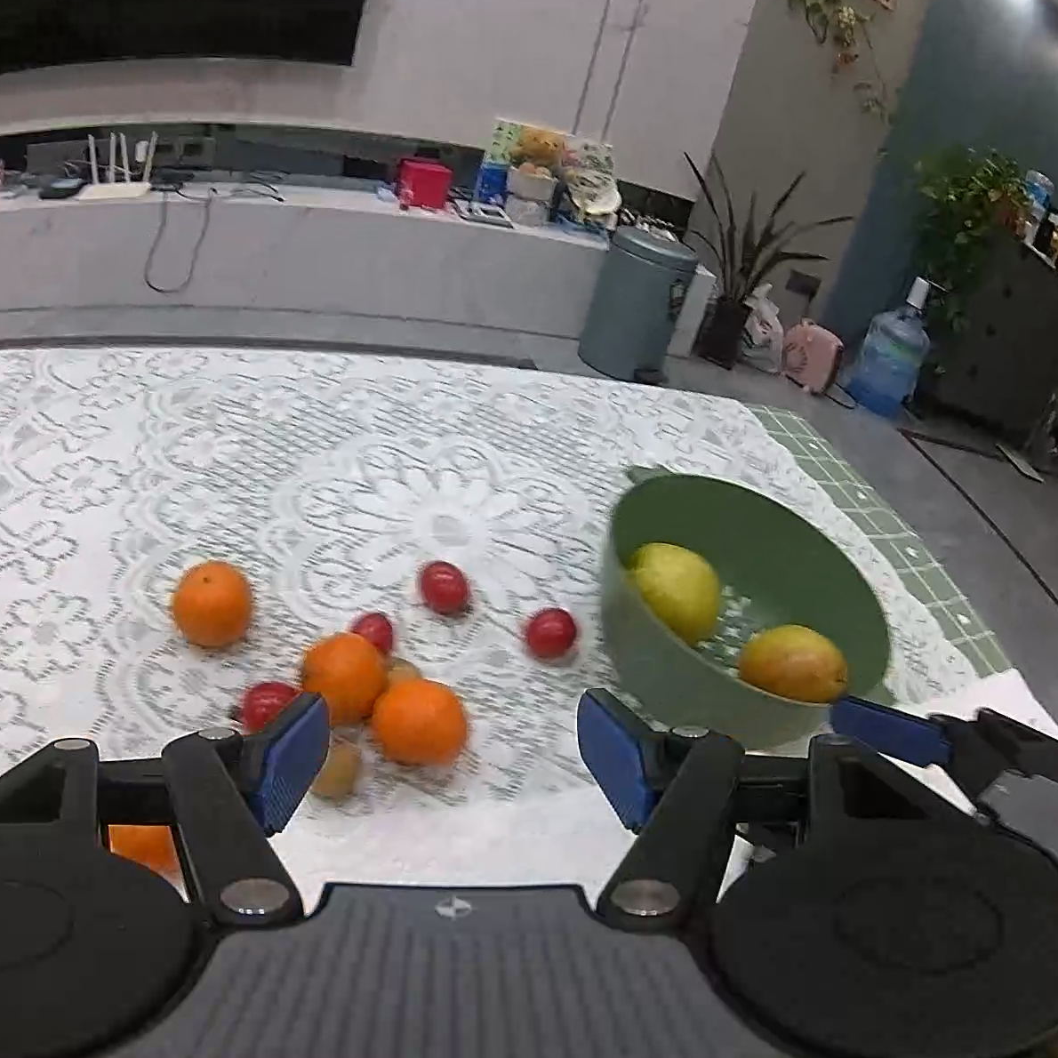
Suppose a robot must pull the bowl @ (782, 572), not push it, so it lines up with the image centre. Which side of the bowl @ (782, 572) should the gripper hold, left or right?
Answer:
Left
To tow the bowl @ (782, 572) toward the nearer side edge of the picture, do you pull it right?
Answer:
Yes
